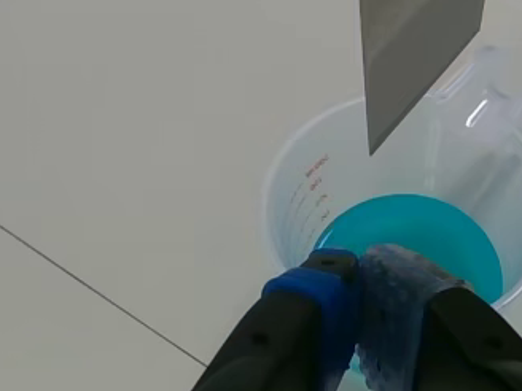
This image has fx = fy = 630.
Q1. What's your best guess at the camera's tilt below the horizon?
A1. 58 deg

